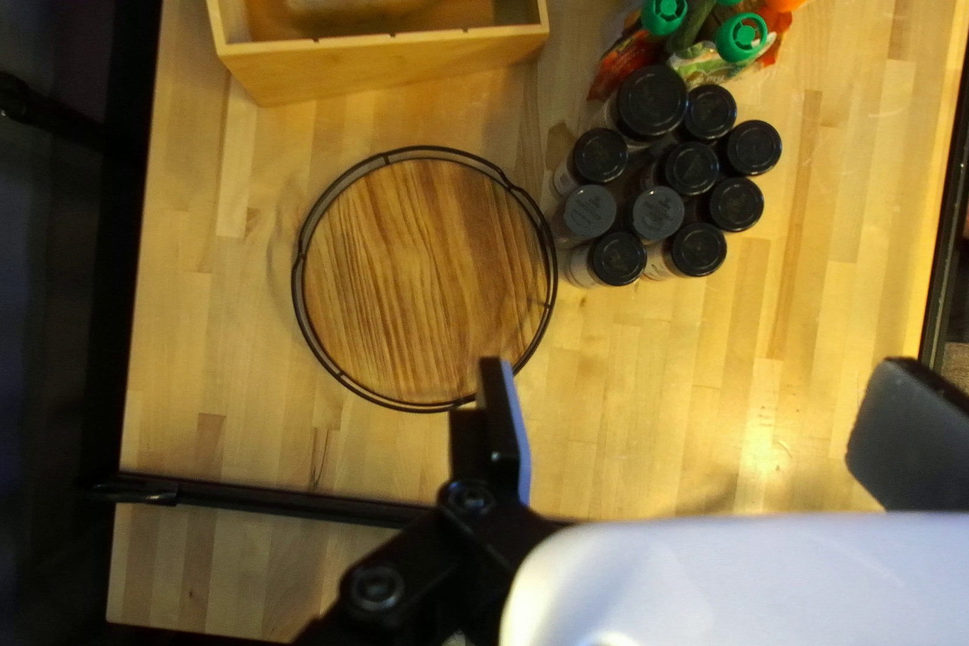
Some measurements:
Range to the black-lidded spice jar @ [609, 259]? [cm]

~50.0 cm

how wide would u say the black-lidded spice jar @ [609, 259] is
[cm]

~3.9 cm

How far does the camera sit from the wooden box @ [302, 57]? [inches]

~19.9 in

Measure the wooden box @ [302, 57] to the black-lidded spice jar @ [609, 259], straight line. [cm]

~29.5 cm

